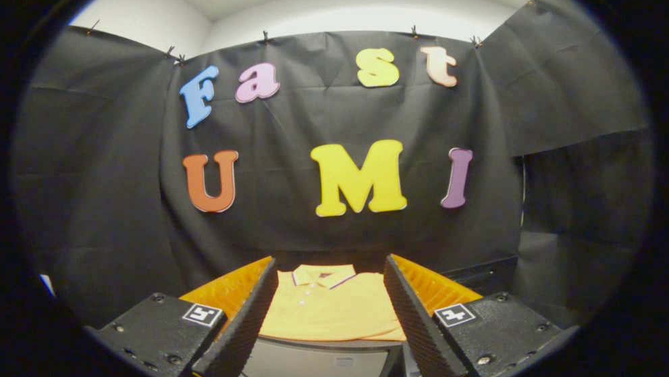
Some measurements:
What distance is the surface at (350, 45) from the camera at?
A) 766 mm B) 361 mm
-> A
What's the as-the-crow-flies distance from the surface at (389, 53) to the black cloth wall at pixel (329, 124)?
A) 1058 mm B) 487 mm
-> B
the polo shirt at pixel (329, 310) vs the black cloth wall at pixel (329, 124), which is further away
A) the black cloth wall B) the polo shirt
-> A
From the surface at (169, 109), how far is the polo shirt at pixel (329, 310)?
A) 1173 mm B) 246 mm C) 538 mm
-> A
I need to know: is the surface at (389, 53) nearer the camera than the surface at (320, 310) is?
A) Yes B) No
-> B
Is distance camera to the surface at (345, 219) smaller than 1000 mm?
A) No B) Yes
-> B
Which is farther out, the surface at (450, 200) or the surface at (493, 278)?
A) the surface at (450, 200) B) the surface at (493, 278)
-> A
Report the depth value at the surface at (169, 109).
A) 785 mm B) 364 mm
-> A
